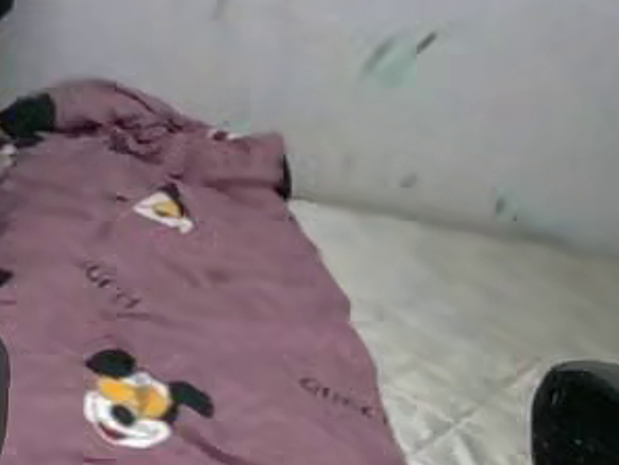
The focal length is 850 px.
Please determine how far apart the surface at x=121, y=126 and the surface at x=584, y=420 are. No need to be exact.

1.2 m.

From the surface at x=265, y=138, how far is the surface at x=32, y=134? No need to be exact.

0.4 m.

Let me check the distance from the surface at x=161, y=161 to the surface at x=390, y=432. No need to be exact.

0.6 m.

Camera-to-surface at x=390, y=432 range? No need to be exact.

0.8 m.

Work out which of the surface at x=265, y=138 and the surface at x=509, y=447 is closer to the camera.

The surface at x=509, y=447.

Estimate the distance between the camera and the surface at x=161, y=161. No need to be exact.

1.3 m.

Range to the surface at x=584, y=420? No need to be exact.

0.1 m.

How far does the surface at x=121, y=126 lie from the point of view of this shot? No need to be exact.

1.3 m.

